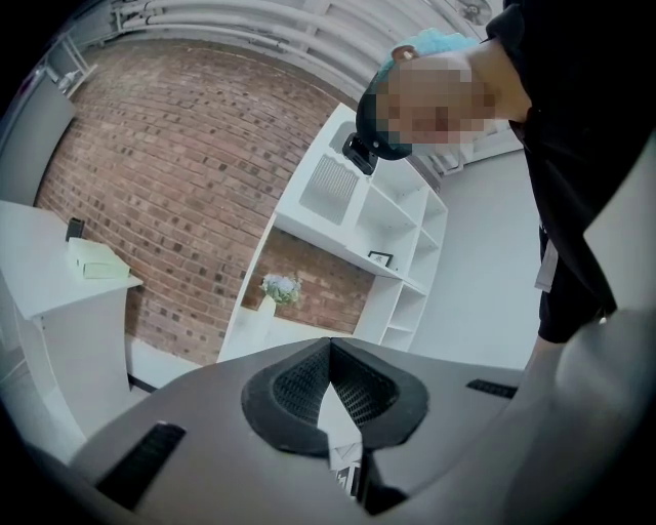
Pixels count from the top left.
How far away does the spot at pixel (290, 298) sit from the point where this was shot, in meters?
0.622 m.
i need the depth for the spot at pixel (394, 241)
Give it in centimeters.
91.0 cm.
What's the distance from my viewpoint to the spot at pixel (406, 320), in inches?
35.9 in.
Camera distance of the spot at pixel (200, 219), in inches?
24.4 in.
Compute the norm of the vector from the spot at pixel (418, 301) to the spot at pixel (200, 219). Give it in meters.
1.321 m.
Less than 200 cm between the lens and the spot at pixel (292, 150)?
Yes.
